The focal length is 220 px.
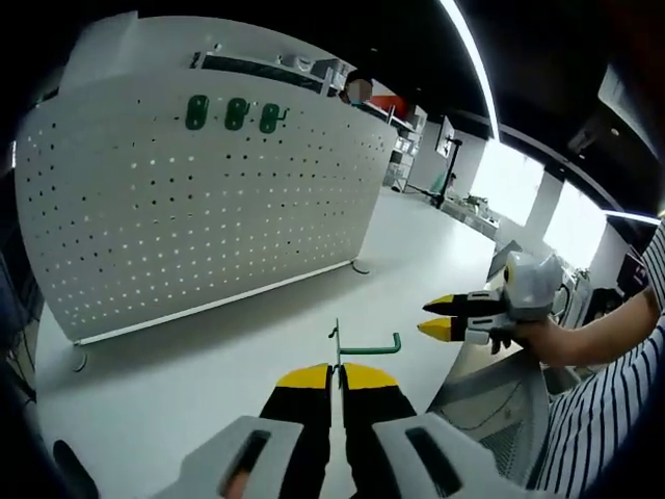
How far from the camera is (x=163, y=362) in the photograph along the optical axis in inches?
8.85

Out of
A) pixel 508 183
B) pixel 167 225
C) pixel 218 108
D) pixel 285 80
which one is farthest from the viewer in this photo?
pixel 508 183

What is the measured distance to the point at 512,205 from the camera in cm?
387.4

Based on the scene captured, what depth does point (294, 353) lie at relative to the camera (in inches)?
12.59

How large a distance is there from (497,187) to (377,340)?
5723 mm

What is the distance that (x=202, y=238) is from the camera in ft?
0.905

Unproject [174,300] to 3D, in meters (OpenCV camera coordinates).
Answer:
(-0.260, 0.067, 0.284)

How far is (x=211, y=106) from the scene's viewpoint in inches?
7.28

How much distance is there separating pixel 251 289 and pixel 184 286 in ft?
0.452

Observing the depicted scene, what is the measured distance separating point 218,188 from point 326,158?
0.192m

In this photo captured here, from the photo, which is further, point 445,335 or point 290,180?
point 290,180

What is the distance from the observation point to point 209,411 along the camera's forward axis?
198mm

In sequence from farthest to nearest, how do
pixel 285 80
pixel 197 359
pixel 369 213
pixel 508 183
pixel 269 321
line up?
pixel 508 183
pixel 285 80
pixel 369 213
pixel 269 321
pixel 197 359

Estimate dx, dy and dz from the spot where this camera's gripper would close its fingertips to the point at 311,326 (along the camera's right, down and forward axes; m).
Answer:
(-0.038, 0.069, 0.252)

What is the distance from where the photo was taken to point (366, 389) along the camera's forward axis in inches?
2.93

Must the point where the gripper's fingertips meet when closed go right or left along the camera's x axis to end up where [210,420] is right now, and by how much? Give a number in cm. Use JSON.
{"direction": "left", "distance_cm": 15.2}

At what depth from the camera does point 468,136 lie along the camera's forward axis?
167.98 inches

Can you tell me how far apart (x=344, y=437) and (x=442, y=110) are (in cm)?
570.9

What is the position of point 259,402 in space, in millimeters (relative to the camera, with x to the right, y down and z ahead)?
(-99, 189, 234)

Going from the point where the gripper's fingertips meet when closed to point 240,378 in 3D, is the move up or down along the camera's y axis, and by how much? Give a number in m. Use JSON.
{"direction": "down", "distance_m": 0.116}

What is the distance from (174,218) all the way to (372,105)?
3754mm

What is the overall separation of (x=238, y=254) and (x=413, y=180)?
545.0 centimetres

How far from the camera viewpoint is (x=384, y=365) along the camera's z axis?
0.336m

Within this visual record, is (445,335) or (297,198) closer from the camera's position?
(445,335)

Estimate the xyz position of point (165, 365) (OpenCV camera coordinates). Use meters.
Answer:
(-0.246, 0.154, 0.223)

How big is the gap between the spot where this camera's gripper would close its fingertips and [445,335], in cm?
18.8

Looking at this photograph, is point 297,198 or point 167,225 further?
point 297,198
